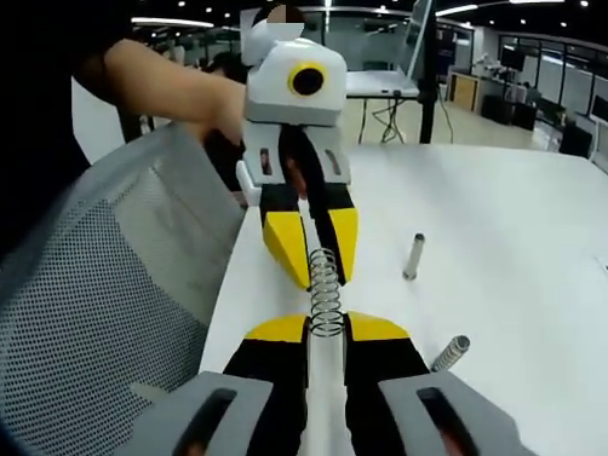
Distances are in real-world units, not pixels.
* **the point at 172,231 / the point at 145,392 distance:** 18.1 centimeters.
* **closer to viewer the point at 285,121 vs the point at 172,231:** The point at 285,121.
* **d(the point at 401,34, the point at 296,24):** 587.4 centimeters.
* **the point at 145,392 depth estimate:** 16.4 centimeters.
